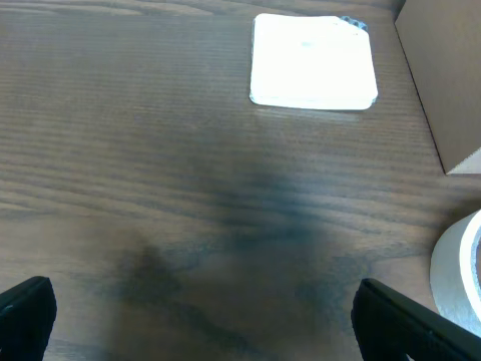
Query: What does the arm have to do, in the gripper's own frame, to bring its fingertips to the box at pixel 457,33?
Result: 0.145 m right / 0.067 m up / 0.130 m forward
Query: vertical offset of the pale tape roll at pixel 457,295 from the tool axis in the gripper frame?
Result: 0.036 m down
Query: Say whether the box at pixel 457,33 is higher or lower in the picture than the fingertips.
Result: Higher
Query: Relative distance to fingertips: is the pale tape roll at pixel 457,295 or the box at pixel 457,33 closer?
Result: The pale tape roll
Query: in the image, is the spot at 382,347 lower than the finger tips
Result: Yes
